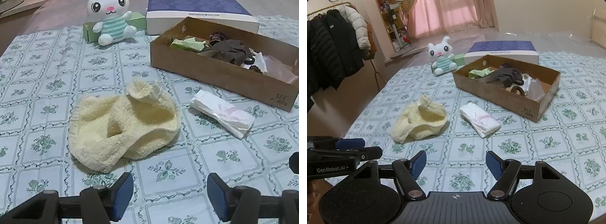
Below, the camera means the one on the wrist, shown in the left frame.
Input: What's the real length of the white packet at pixel (222, 116), longest dimension?
Output: 4.6 inches
Input: wondering how long the yellow knit cloth at pixel (122, 130) is
Output: 7.3 inches
Input: I'm trying to tell which is farther from the camera, the cardboard box at pixel (225, 75) or the yellow knit cloth at pixel (122, 130).
Output: The cardboard box
